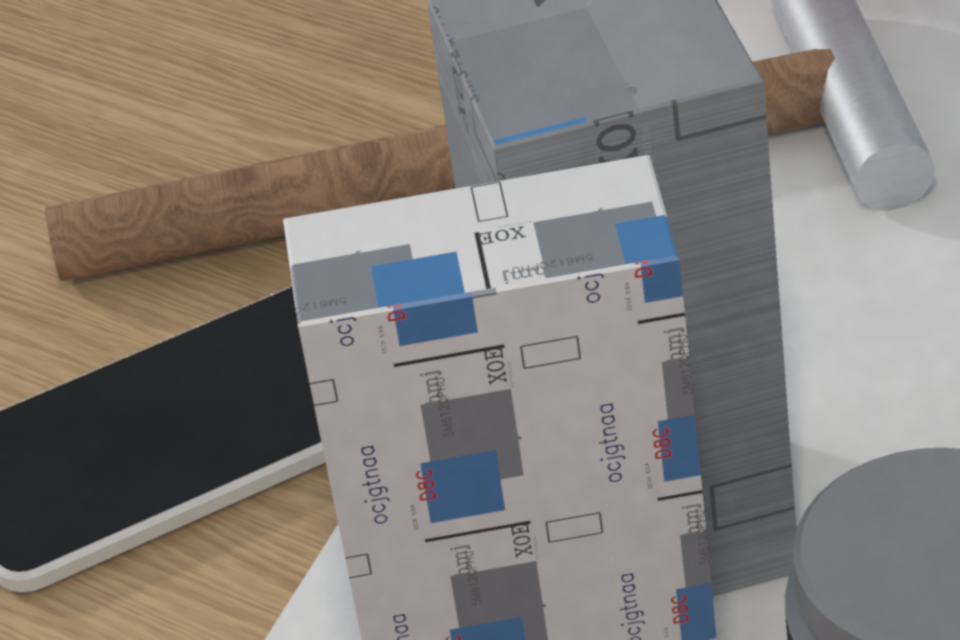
Prompt: Give me the depth of the phone at (154, 442). (in centimeters)
Response: 100.1 centimetres

Prompt: Does pixel (134, 226) or pixel (661, 488) sit farther from the camera?
Response: Pixel (134, 226)

Prompt: Let me know the depth of the hammer at (263, 194). (in centimeters)
Response: 106.5 centimetres

